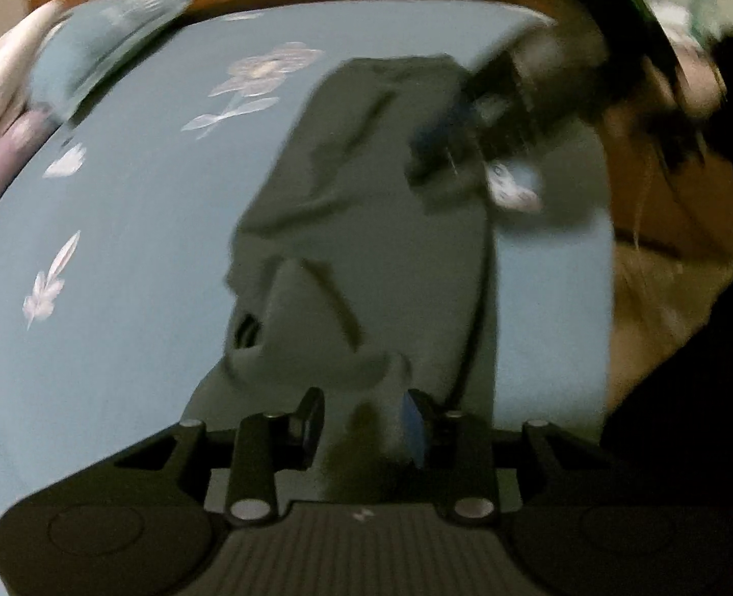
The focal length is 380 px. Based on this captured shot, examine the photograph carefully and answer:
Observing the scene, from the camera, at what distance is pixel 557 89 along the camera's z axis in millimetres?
166

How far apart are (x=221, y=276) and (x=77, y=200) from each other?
311mm

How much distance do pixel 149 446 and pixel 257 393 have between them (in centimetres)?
13.5

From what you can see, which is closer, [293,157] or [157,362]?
[157,362]

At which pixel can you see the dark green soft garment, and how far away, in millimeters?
(366, 229), 274 millimeters

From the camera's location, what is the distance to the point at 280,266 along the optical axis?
25.4cm

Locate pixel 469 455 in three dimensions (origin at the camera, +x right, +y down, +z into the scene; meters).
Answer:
(0.023, 0.035, 0.078)

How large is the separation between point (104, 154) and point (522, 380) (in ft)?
1.907

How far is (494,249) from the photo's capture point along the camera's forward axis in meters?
0.261

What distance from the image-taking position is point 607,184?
0.908ft

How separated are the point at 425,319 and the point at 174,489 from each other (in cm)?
18.7

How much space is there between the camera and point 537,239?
0.855 ft

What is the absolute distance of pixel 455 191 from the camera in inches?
11.14

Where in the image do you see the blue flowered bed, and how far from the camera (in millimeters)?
[111, 269], 307 millimeters

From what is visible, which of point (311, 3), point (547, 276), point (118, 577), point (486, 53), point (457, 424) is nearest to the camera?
point (118, 577)

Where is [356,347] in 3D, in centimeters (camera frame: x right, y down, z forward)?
(-0.6, 2.9, 21.7)

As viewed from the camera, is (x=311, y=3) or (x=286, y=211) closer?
(x=286, y=211)

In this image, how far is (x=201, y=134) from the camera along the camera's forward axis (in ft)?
1.285

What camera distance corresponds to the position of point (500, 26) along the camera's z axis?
44.7 cm
